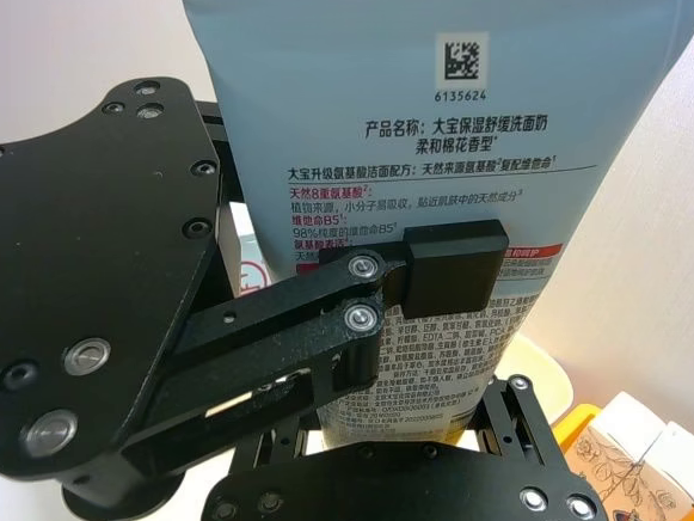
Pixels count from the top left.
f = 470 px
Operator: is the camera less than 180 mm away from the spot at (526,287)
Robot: yep
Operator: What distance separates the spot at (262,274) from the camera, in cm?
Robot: about 30.7 cm
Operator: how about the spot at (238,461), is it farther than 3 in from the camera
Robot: yep
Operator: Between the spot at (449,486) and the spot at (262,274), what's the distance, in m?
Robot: about 0.216 m
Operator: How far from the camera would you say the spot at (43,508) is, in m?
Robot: about 0.302 m
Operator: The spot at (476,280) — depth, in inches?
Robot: about 3.5 in
